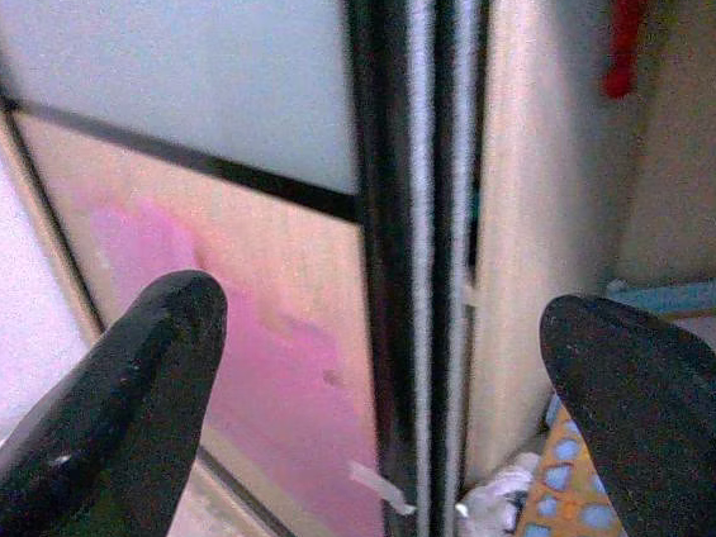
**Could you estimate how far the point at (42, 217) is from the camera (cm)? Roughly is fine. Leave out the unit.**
88

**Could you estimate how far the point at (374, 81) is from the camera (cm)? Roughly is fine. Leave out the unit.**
29

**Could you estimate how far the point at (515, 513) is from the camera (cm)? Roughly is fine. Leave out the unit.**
55

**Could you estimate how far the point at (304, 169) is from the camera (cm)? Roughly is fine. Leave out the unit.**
37

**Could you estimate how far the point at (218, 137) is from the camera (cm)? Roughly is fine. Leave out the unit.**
43

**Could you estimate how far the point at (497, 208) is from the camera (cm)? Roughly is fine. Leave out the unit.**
44

